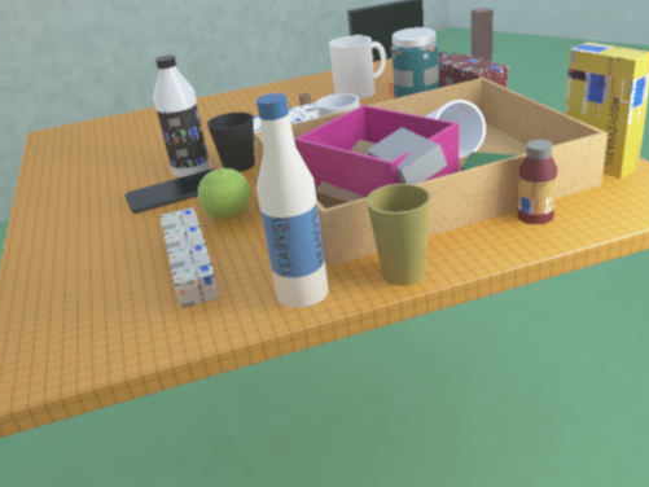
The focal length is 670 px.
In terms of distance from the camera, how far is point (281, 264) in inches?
28.64

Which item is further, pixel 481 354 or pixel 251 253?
pixel 481 354

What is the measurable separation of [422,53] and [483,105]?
13.5cm

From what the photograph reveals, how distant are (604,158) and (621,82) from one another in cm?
9.9

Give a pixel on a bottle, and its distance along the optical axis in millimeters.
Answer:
(289, 210), 690 millimeters

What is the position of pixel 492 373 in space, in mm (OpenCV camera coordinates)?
(432, 334, 1717)

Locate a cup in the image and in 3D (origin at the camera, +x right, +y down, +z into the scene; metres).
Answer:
(233, 140), at (-0.142, -0.161, 1.058)

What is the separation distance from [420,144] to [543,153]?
0.15 meters

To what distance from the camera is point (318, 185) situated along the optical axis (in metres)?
0.95

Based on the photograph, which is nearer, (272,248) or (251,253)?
(272,248)

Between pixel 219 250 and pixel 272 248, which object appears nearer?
pixel 272 248

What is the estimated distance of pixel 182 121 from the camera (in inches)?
41.52

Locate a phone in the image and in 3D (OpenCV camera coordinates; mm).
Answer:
(165,192), at (-245, -78, 1040)

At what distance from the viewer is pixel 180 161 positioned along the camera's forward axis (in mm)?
1087

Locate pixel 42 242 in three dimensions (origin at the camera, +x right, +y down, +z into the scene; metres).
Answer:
(-0.400, -0.001, 0.959)

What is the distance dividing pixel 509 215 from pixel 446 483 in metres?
0.79

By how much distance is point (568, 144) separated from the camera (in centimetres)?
86.5

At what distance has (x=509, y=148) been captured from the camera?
1.05 meters

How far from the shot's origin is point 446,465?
1.48 meters

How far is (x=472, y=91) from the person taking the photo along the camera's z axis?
3.695 ft
